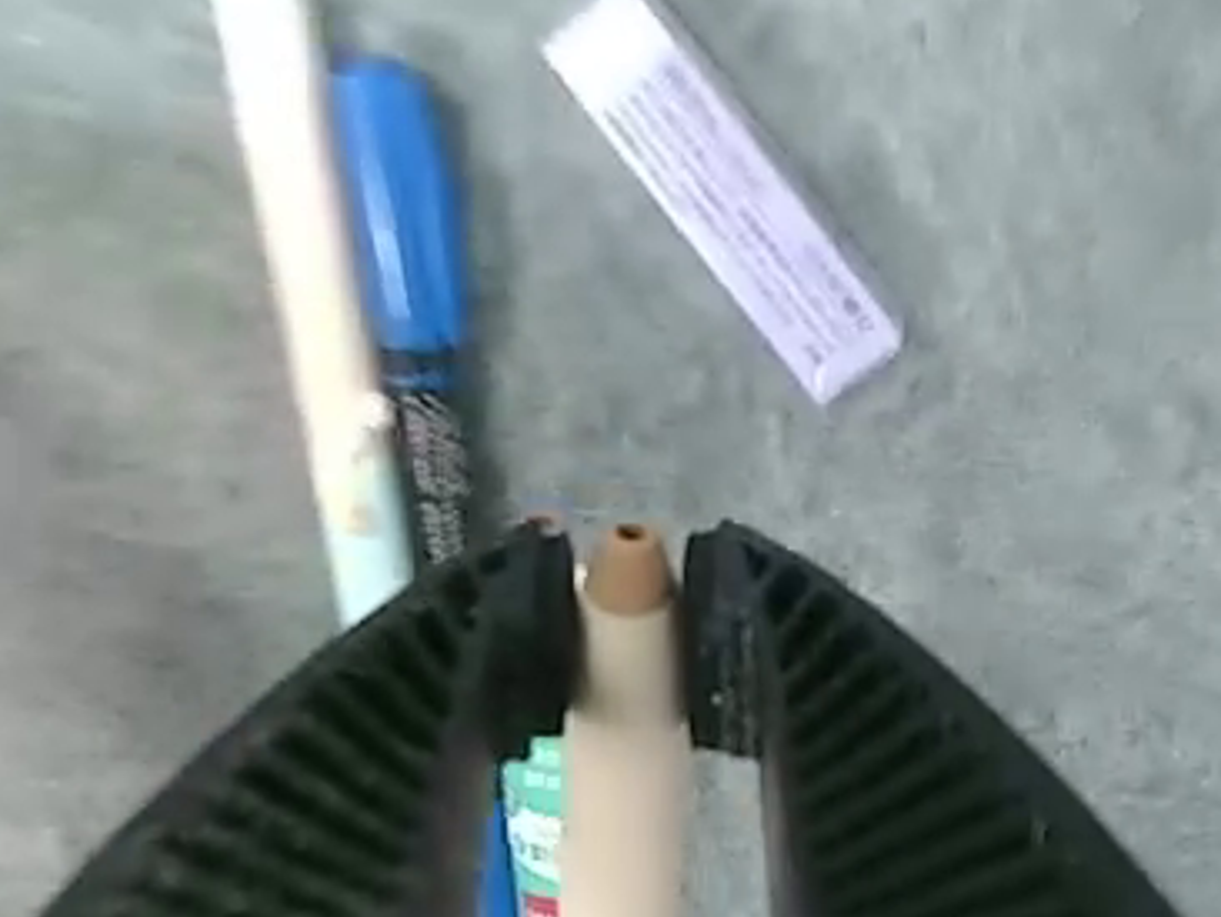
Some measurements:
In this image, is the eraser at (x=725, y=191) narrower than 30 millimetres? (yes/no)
yes

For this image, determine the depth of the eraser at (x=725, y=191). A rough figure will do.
20 centimetres

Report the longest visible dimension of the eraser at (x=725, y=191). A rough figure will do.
6 centimetres

